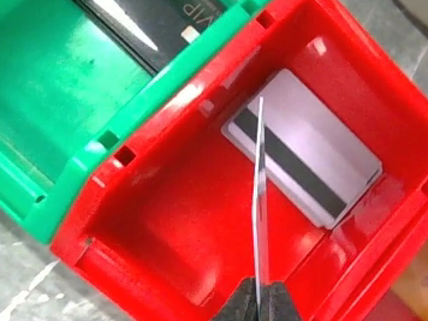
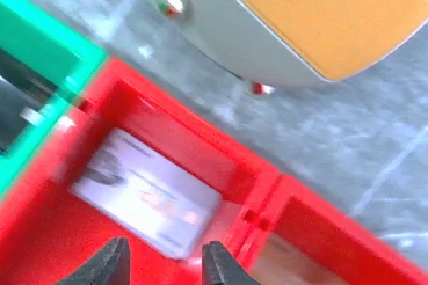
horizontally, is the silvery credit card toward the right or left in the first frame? right
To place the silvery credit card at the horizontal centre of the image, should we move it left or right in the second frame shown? right
